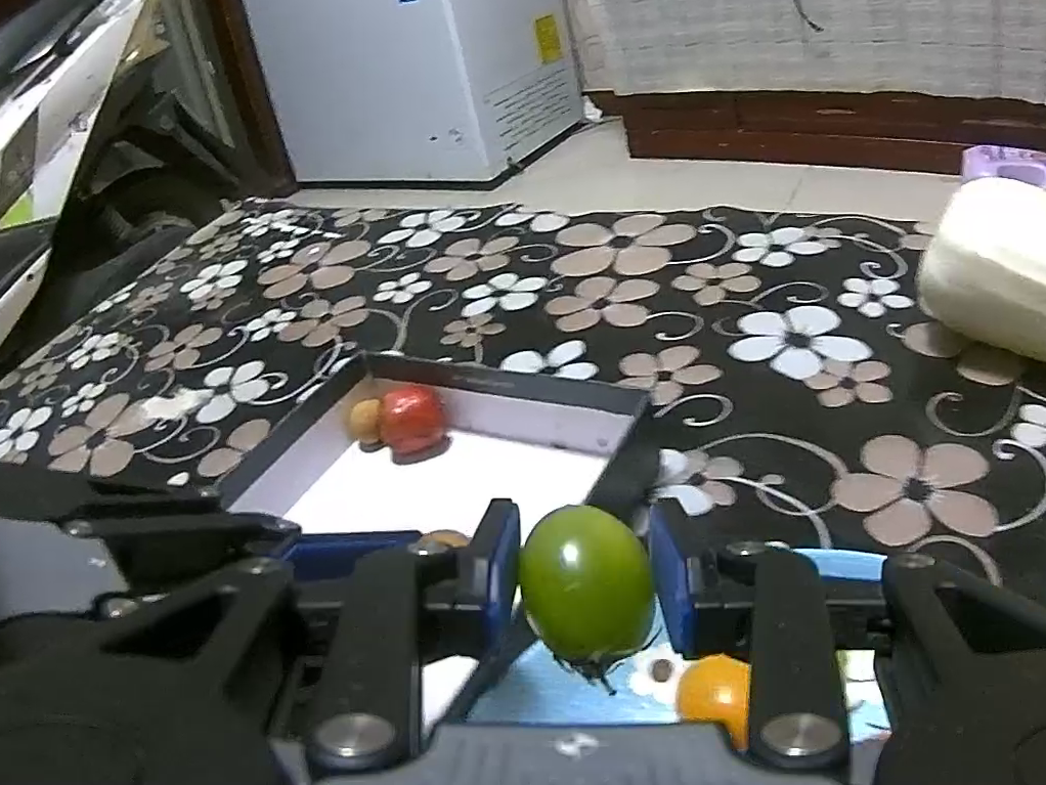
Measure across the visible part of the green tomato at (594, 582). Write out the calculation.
True size ≈ 2.5 cm
Edges: (535, 630), (643, 543)
Apparent size = √((643 − 535)² + (630 − 543)²) = 139 px
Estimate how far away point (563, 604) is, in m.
0.123
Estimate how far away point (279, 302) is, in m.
0.577
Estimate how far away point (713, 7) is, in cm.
163.9
